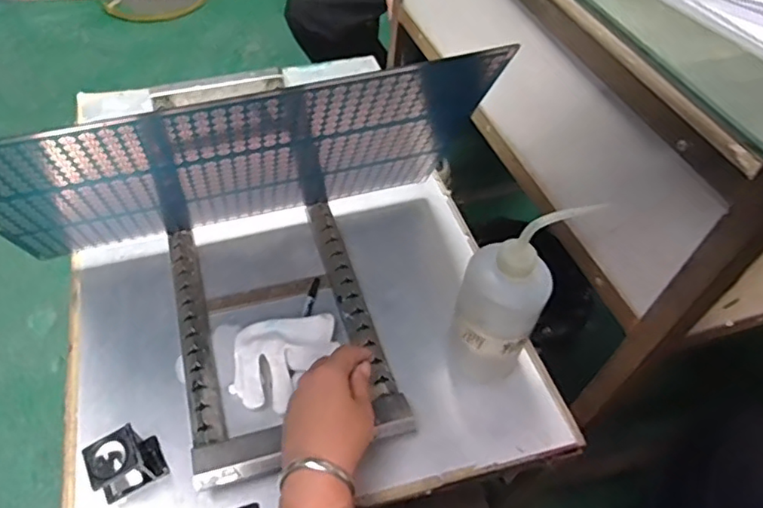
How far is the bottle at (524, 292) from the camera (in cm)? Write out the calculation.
Opposite edges: (567, 208), (470, 383)
Actual size ≈ 18.4 cm
Apparent size = √((567 − 470)² + (383 − 208)²) = 200 px
Focal length ≈ 580 px
Distance = focal length × actual size / apparent size = 580 × 18.4 / 200 = 53.4 cm
